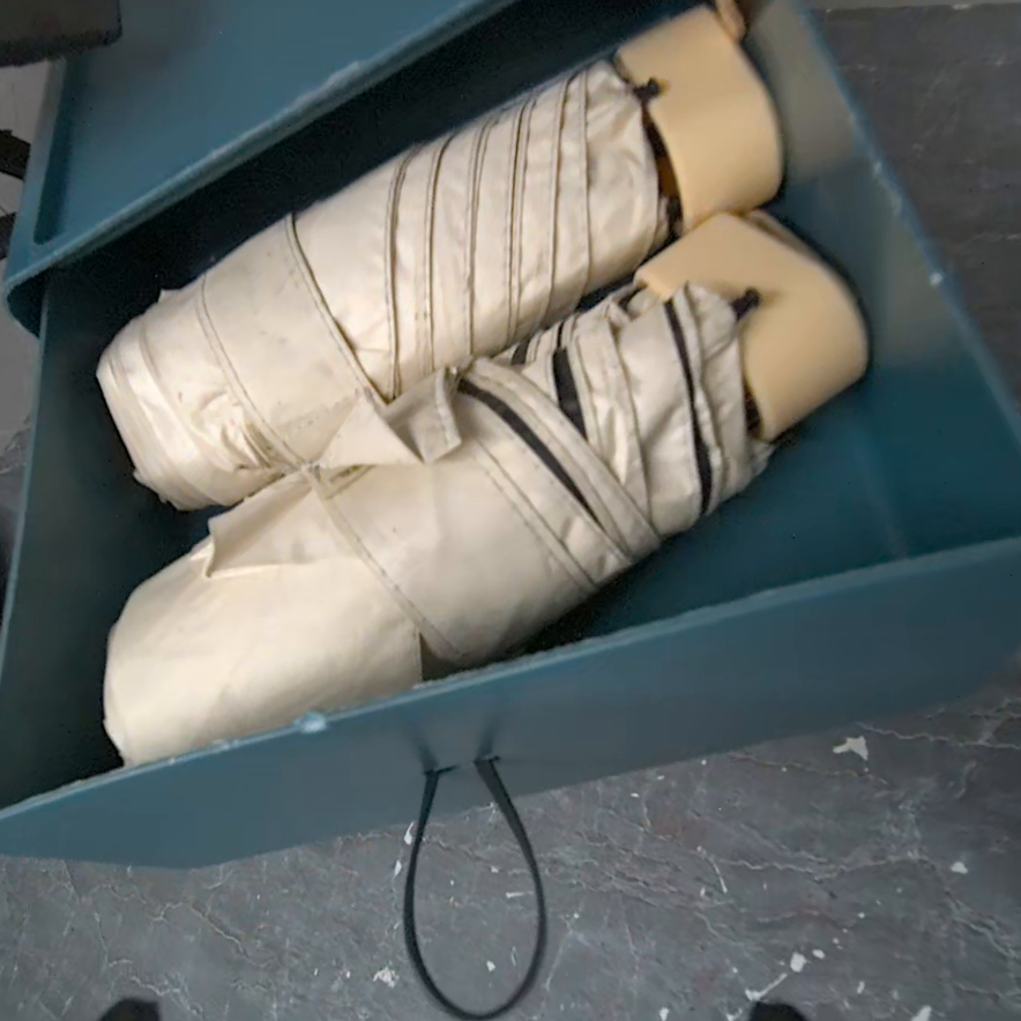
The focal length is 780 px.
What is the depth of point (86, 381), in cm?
20.7
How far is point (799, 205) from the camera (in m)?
0.166
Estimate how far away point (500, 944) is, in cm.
30.4
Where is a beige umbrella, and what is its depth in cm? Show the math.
Location: (483, 496)
Edge pixels: (117, 745), (816, 261)
Apparent size = √((816 - 117)² + (745 - 261)²) = 850 px
Actual size ≈ 16.1 cm
Distance = focal length × actual size / apparent size = 780 × 16.1 / 850 = 14.8 cm
